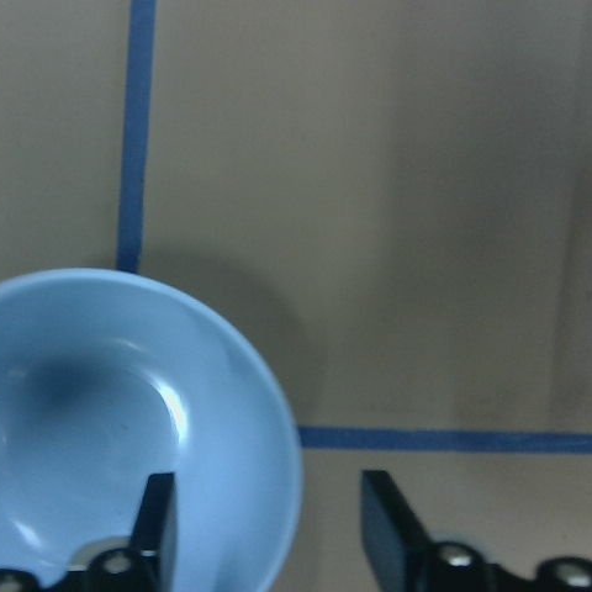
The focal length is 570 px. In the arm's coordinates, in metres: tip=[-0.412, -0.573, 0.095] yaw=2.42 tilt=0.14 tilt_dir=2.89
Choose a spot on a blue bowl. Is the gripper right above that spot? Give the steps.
Blue bowl: pixel (67, 385)
Where the gripper would land: (231, 431)
Gap right in the image ~ -0.067 m
Gap up in the image ~ 0.018 m
Image right, in the arm's axes = (cos(yaw), sin(yaw)) = (cos(2.42), sin(2.42)) = (-0.751, 0.661)
Image up, in the arm's axes = (-sin(yaw), cos(yaw)) = (-0.661, -0.751)
Move = gap right * image right + gap up * image up = -0.067 * (-0.751, 0.661) + 0.018 * (-0.661, -0.751) = (0.038, -0.058) m
New position = tip + move = (-0.412, -0.573) + (0.038, -0.058) = (-0.374, -0.631) m
Length of the move = sqrt(0.038**2 + (-0.058)**2) = 0.069 m
Lined up (within 0.02 m)? 0.069 >= 0.02, so no
